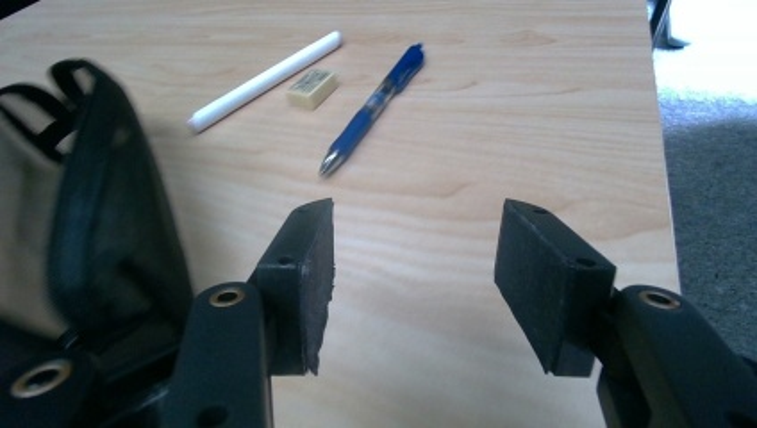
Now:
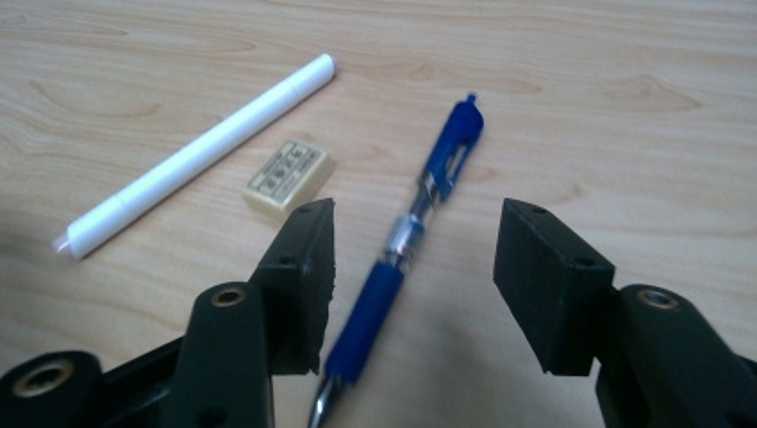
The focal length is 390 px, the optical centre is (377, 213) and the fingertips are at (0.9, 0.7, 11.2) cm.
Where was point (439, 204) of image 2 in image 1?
[395, 93]
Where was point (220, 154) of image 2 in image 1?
[274, 83]
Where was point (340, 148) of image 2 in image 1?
[342, 77]
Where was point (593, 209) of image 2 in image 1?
[482, 90]
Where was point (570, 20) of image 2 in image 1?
[489, 6]
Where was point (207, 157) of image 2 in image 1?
[268, 84]
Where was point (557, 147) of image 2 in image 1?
[468, 66]
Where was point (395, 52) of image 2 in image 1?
[379, 31]
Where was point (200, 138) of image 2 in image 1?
[263, 72]
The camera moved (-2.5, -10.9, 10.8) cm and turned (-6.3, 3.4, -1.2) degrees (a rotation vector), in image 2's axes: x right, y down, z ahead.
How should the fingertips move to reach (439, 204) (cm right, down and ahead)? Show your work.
Same point in image 1: (395, 93)
Lens distortion: small
With the camera's turn undone = (395, 93) rotated by (6.3, -3.4, 1.2) degrees = (375, 45)
Shift in y = 45 - 204 = -159 px
Pixels from centre = 45 - 213 = -168 px
Depth = (focal length * move down - pixels from centre * move ahead) / shift = (390 * (-10.9) - (-168) * 10.8) / (-159) = (-4251 - (-1814.4)) / (-159) = -2436.6 / (-159) = 15.3 cm
Right of the camera = (x - centre x) * depth / focal length = (439 - 377) * 15.3 / 390 = 2.4 cm
Down from the camera = (y - centre y) * depth / focal length = (204 - 213) * 15.3 / 390 = -0.4 cm
Offset = (right, down, depth) - fingertips = (2.4, -0.4, 15.3) - (0.9, 0.7, 11.2) = (1.5, -1.1, 4.1) cm
Is that point where the fingertips would close? no
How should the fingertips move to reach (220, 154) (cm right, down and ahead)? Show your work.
Same point in image 1: (274, 83)
Lens distortion: small
With the camera's turn undone = (274, 83) rotated by (6.3, -3.4, 1.2) degrees = (247, 28)
Shift in y = 28 - 154 = -126 px
Pixels from centre = 28 - 213 = -185 px
Depth = (focal length * move down - pixels from centre * move ahead) / shift = (390 * (-10.9) - (-185) * 10.8) / (-126) = (-4251 - (-1998)) / (-126) = -2253 / (-126) = 17.9 cm
Right of the camera = (x - centre x) * depth / focal length = (220 - 377) * 17.9 / 390 = -7.2 cm
Down from the camera = (y - centre y) * depth / focal length = (154 - 213) * 17.9 / 390 = -2.7 cm
Offset = (right, down, depth) - fingertips = (-7.2, -2.7, 17.9) - (0.9, 0.7, 11.2) = (-8.1, -3.4, 6.7) cm
Is that point where the fingertips would close? no
